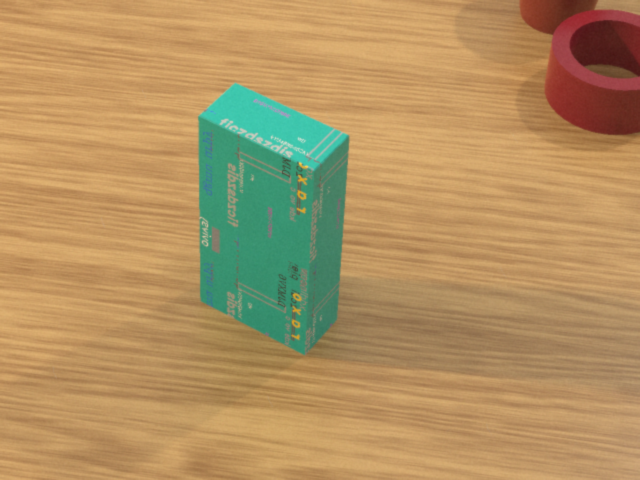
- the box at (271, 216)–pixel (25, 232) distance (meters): 0.24
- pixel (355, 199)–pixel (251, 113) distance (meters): 0.23
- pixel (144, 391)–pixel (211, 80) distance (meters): 0.34
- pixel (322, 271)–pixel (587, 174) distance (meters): 0.29
